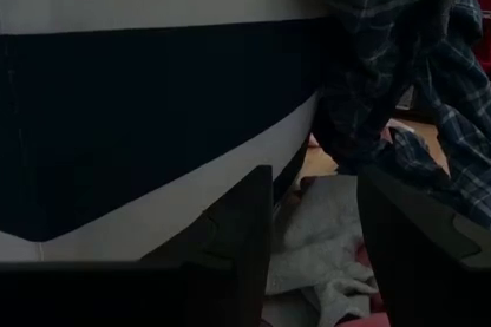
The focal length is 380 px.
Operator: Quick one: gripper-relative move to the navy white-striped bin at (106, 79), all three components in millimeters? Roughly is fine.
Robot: left by 61mm / up by 28mm / forward by 10mm
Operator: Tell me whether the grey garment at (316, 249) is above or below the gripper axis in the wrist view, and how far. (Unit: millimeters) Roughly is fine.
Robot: down by 146mm
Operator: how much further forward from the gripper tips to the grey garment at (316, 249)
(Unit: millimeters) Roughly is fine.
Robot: 152mm
